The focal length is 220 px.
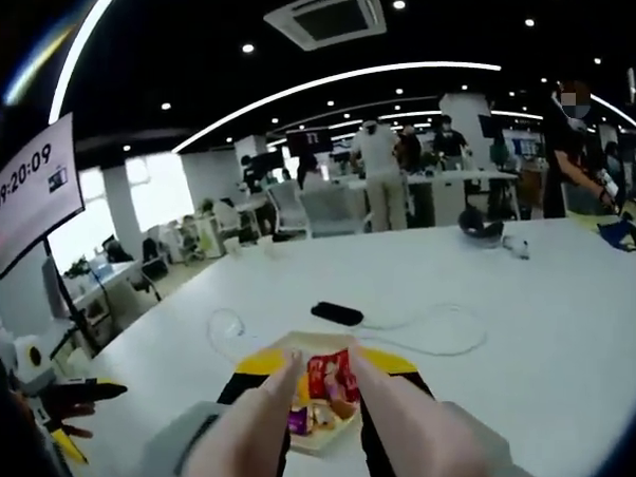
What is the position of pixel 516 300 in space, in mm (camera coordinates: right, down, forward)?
(393, 118, 302)

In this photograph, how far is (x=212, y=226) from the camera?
141.23 inches

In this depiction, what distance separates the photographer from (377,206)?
2.224m

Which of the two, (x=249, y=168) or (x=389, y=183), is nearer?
(x=389, y=183)

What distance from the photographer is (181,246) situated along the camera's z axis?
386.8 centimetres

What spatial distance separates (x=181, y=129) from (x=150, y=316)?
4.613 metres

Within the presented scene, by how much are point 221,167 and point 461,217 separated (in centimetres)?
646.5

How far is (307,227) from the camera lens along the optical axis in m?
1.879

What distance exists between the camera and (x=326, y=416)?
0.207m

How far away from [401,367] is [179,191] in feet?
19.327

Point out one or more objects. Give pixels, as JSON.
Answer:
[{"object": "tray", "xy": [301, 443]}]

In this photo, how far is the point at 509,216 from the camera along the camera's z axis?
247.2cm

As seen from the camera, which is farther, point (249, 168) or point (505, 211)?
point (249, 168)

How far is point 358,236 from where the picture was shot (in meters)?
0.884

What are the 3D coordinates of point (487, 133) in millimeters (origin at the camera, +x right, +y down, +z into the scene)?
(2489, -1612, 2346)

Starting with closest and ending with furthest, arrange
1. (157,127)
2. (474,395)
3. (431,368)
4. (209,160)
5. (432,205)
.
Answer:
1. (474,395)
2. (431,368)
3. (432,205)
4. (157,127)
5. (209,160)

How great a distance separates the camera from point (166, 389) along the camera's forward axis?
0.911 feet

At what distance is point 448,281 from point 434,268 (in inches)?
2.91
